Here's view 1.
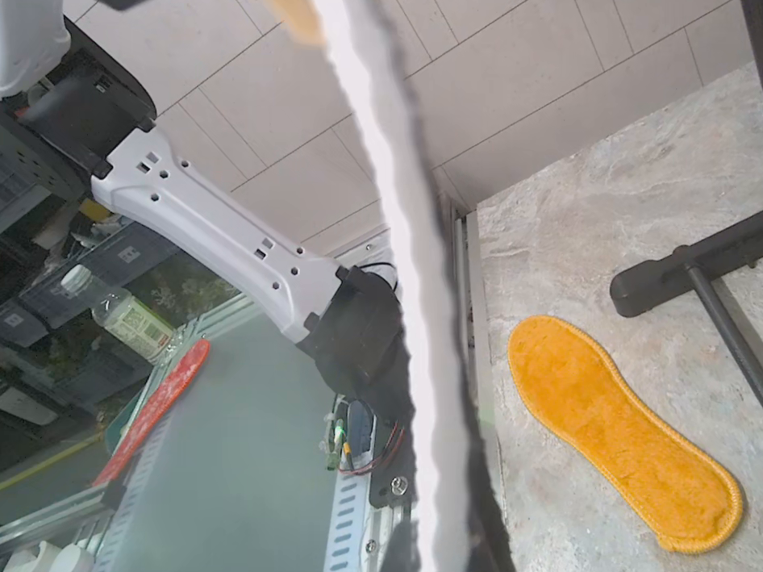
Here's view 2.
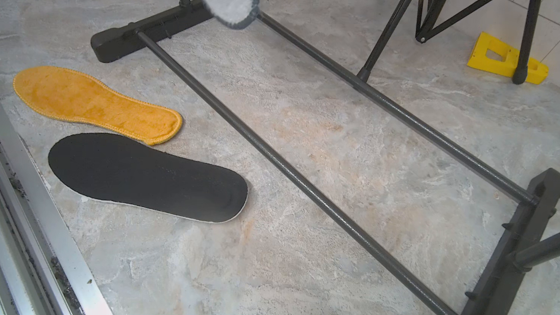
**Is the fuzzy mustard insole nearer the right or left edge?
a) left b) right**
a

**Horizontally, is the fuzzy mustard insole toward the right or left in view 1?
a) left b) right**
b

